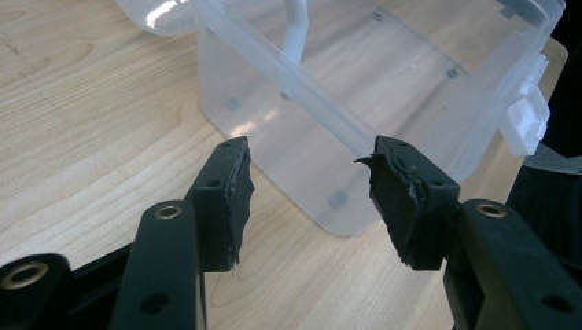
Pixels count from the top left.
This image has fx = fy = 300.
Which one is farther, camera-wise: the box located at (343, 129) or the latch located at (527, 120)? I think the latch.
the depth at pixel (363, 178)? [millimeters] Estimated at 248 mm.
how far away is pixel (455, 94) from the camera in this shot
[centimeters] Roughly 34.5 cm from the viewpoint.
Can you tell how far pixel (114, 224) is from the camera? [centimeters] 18.4 cm or so.
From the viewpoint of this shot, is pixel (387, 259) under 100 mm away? nope
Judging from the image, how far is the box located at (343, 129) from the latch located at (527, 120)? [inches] I get 7.9 in.
